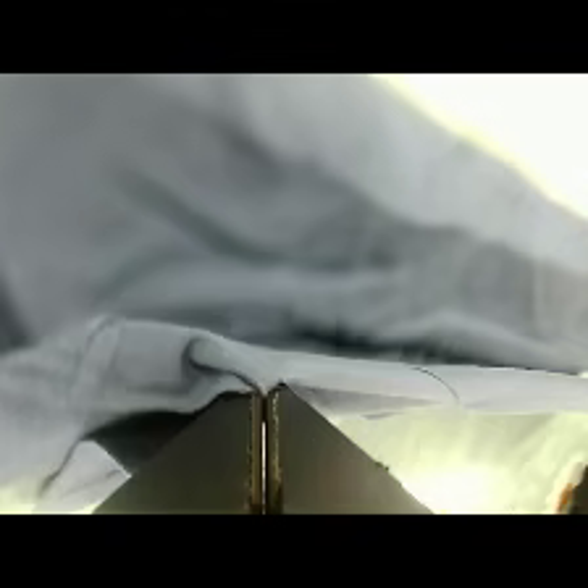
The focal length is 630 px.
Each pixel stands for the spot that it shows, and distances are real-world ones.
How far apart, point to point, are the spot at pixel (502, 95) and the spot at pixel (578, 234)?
I'd say 7.3 in.
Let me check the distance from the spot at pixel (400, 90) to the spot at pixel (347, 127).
Best guess: 1.8 in.
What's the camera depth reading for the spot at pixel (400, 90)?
I'd estimate 13.4 in.
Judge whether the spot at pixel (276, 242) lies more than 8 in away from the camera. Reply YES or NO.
YES
